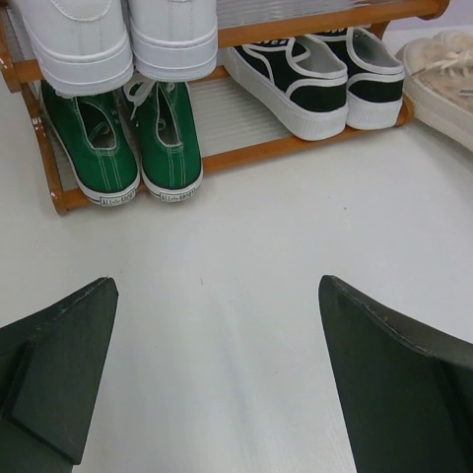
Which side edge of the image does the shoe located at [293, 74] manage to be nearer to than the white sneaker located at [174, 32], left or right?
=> right
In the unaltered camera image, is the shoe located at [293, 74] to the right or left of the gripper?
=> right
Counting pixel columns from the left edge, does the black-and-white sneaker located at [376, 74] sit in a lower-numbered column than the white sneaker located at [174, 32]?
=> no
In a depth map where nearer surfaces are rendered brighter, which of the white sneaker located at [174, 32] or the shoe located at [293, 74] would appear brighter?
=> the white sneaker
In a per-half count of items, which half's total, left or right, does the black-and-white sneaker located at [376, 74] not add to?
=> left
